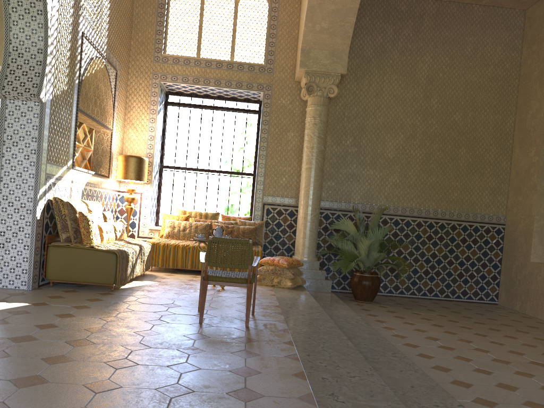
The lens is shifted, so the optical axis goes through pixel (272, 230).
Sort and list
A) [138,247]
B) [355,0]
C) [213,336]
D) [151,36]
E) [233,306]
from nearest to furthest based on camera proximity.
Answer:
[213,336], [233,306], [138,247], [355,0], [151,36]

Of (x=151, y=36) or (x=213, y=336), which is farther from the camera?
(x=151, y=36)

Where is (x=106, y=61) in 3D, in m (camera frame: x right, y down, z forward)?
(-3.79, -3.86, 10.78)

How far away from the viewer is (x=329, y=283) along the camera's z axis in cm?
1183

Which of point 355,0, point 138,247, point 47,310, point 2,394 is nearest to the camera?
point 2,394

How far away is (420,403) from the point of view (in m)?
4.67

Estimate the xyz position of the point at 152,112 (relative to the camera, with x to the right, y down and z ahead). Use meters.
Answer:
(-3.24, -3.19, 12.73)

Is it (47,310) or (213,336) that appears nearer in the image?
(213,336)

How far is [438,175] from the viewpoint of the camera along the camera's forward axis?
13.2 m

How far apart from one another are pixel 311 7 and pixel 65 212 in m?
7.29

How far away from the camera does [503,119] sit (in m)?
13.3

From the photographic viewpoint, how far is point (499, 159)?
1330 cm

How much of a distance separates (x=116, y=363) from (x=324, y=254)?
357 inches

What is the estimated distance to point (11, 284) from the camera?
25.5 ft

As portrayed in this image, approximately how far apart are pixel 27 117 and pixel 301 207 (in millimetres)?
6683

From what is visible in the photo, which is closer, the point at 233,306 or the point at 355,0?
the point at 233,306

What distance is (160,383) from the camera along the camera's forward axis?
13.5 ft

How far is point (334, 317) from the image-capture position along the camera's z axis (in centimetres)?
861

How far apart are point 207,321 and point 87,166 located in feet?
19.9

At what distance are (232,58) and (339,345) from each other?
963cm

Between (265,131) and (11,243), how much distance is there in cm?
723

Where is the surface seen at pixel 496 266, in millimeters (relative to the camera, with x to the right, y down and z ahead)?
(6387, 1044, 13385)

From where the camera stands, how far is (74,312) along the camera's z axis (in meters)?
6.53
